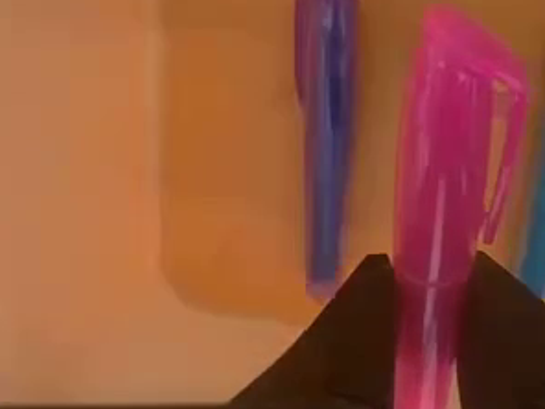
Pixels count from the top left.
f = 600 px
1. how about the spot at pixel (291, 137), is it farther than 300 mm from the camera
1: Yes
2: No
2
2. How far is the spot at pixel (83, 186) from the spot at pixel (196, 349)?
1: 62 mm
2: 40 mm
1
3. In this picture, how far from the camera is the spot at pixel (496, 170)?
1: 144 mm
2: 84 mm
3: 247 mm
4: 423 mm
1
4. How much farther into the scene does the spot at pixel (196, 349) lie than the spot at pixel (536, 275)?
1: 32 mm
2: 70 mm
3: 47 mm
3
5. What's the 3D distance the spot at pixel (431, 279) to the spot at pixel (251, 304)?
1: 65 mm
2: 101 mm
2
